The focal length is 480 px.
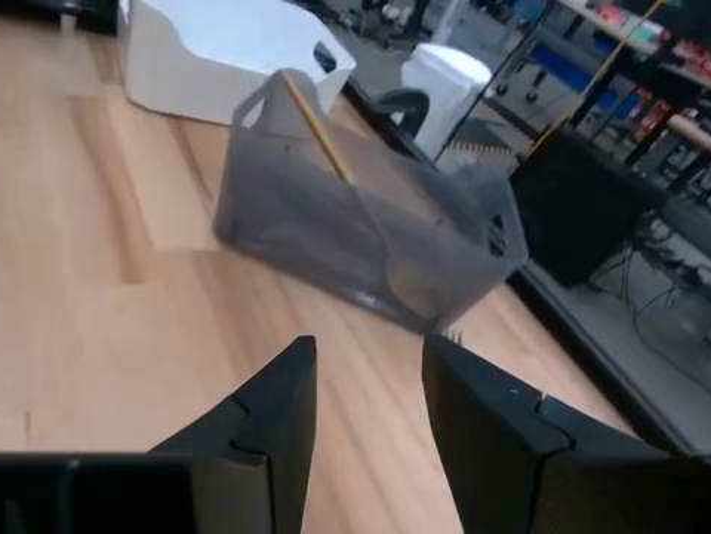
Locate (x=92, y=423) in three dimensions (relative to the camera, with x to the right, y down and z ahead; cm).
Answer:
(-11.0, 6.6, 19.4)

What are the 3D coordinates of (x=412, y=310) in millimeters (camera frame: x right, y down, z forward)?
(37, 29, 322)

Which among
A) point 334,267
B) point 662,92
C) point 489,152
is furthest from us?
point 489,152

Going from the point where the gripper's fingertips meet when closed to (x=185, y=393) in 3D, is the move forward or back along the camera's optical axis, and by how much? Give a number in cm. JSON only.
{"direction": "forward", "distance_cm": 11.4}

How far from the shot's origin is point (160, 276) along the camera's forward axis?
0.268 metres

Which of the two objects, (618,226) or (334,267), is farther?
(618,226)

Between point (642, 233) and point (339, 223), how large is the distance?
243.3cm

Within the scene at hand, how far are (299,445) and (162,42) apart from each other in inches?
14.41

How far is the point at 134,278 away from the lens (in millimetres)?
259

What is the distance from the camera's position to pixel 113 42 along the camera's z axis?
1.466ft

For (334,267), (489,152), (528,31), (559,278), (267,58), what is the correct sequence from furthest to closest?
(528,31) → (489,152) → (559,278) → (267,58) → (334,267)

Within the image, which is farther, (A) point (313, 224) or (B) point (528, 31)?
(B) point (528, 31)

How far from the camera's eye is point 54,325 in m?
0.218

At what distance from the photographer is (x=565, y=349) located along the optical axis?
1.298 feet

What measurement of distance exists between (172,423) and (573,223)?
227.0cm

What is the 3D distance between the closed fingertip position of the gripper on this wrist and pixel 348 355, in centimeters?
18.3

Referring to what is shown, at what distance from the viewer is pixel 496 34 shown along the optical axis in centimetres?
444.6

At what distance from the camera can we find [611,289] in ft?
8.307

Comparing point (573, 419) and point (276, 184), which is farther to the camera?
point (276, 184)

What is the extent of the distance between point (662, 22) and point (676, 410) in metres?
1.814

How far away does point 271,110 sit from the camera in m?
0.355

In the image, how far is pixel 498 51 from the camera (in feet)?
14.554

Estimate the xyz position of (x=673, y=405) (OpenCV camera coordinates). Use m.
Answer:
(1.292, 0.565, 2.004)

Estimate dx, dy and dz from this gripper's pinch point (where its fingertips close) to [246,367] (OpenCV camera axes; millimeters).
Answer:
(-62, 33, 140)

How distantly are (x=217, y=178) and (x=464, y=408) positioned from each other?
1.037 ft

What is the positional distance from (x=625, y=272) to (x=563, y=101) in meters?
1.760

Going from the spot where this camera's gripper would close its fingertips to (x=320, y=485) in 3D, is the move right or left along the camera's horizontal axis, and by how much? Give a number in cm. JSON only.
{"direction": "left", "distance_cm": 2.1}
